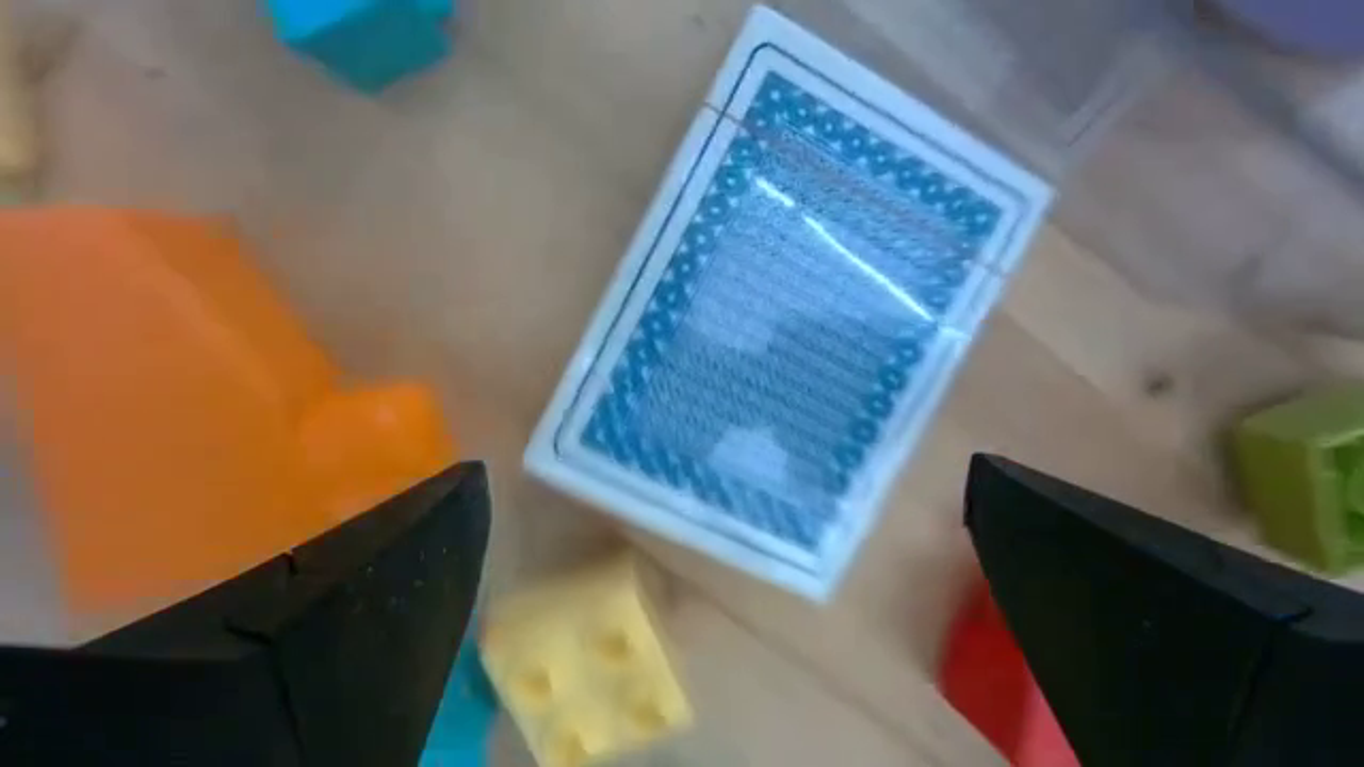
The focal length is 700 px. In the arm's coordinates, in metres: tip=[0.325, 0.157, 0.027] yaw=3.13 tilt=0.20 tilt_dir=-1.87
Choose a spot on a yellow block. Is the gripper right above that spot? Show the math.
Yellow block: at (576, 672)
Going straight down, the gripper lands at: (725, 449)
Error right in the image ≈ -0.030 m
Error up in the image ≈ -0.041 m
Image right, in the arm's axes = (cos(yaw), sin(yaw)) = (cos(3.13), sin(3.13)) = (-1.000, 0.012)
Image up, in the arm's axes = (-sin(yaw), cos(yaw)) = (-0.012, -1.000)
Move = error right · image right + error up · image up = -0.030 · (-1.000, 0.012) + (-0.041) · (-0.012, -1.000) = (0.030, 0.041) m
Goal = tip + move = (0.325, 0.157) + (0.030, 0.041) = (0.355, 0.198) m
Length of the move = √(0.030² + 0.041²) = 0.051 m
Lined up (within 0.02 m)? 0.051 ≥ 0.02, so no
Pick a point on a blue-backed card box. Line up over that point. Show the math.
Blue-backed card box: at (789, 350)
Going straight down, the gripper lands at: (725, 449)
Error right in the image ≈ 0.012 m
Error up in the image ≈ 0.020 m
Image right, in the arm's axes = (cos(yaw), sin(yaw)) = (cos(3.13), sin(3.13)) = (-1.000, 0.012)
Image up, in the arm's axes = (-sin(yaw), cos(yaw)) = (-0.012, -1.000)
Move = error right · image right + error up · image up = 0.012 · (-1.000, 0.012) + 0.020 · (-0.012, -1.000) = (-0.012, -0.020) m
Goal = tip + move = (0.325, 0.157) + (-0.012, -0.020) = (0.313, 0.137) m
Length of the move = √((-0.012)² + (-0.020)²) = 0.023 m
Lined up before the move (within 0.02 m)? 0.023 ≥ 0.02, so no
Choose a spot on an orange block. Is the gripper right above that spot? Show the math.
Orange block: at (173, 427)
Going straight down, the gripper lands at: (725, 449)
Error right in the image ≈ -0.091 m
Error up in the image ≈ 0.011 m
Image right, in the arm's axes = (cos(yaw), sin(yaw)) = (cos(3.13), sin(3.13)) = (-1.000, 0.012)
Image up, in the arm's axes = (-sin(yaw), cos(yaw)) = (-0.012, -1.000)
Move = error right · image right + error up · image up = -0.091 · (-1.000, 0.012) + 0.011 · (-0.012, -1.000) = (0.091, -0.012) m
Goal = tip + move = (0.325, 0.157) + (0.091, -0.012) = (0.416, 0.145) m
Length of the move = √(0.091² + (-0.012)²) = 0.092 m
Lined up (within 0.02 m)? 0.092 ≥ 0.02, so no
